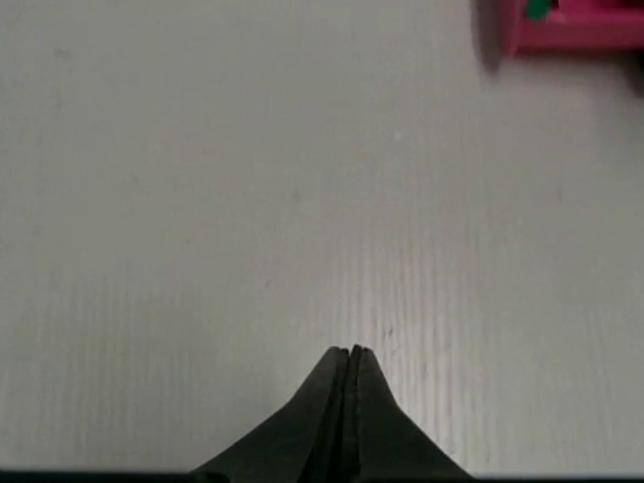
Q1. dist the surface at column 231, row 271 to the surface at column 620, row 86?
(A) 12.2 inches
(B) 8.2 inches
A1. (B)

Q2. dist the surface at column 458, row 75 to the surface at column 494, row 302?
(A) 6.3 inches
(B) 4.4 inches
A2. (B)

Q3. dist the surface at column 636, row 366 to the surface at column 254, row 243?
(A) 19.7 inches
(B) 3.9 inches
(C) 6.7 inches
(D) 11.5 inches
A3. (C)

Q4. Which of these two is further from the camera: the surface at column 636, row 366, the surface at column 458, row 75?
(A) the surface at column 636, row 366
(B) the surface at column 458, row 75
A4. (B)

Q5. For this image, determine the depth of the surface at column 554, row 233.
(A) 67.7 inches
(B) 37.0 inches
(C) 20.2 inches
(D) 11.0 inches
A5. (D)

Q6. Say which is more distant from the camera: the surface at column 494, row 302 or the surface at column 620, row 86.
(A) the surface at column 620, row 86
(B) the surface at column 494, row 302
A6. (A)

Q7. How far back from the lens is the surface at column 231, row 271?
(A) 10.5 inches
(B) 17.3 inches
A7. (A)

